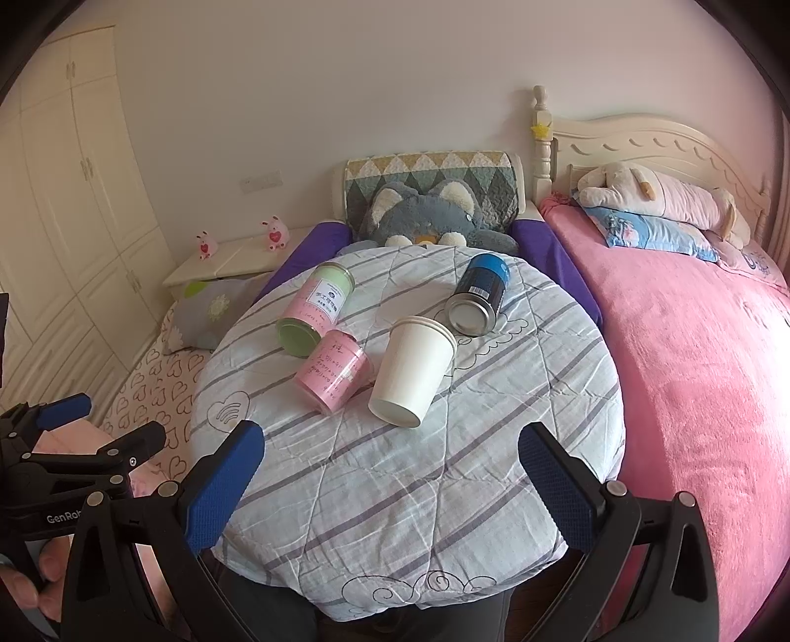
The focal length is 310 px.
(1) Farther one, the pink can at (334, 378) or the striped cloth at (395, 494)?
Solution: pink can
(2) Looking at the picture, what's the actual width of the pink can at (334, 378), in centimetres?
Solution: 7
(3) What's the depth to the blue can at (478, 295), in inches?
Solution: 13
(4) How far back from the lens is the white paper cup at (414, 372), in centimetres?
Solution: 28
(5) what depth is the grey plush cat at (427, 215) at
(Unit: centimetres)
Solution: 96
